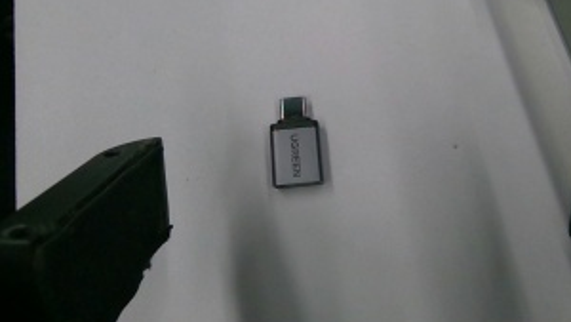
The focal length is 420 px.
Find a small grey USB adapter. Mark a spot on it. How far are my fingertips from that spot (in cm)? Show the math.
Where the fingertips would meet: pixel (359, 144), depth ≈ 11.2 cm
Small grey USB adapter: pixel (295, 132), depth ≈ 11.9 cm
Forward = object depth − fingertip depth = 11.9 − 11.2 = 0.7 cm
Right of the fingertips ≈ -1.8 cm
Down from the fingertips ≈ -0.3 cm
Distance = √(forward² + right² + down²) = √(0.7² + (-1.8)² + (-0.3)²) = 2.0 cm
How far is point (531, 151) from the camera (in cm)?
12.4
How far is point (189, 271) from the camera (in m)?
0.12
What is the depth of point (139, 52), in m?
0.14
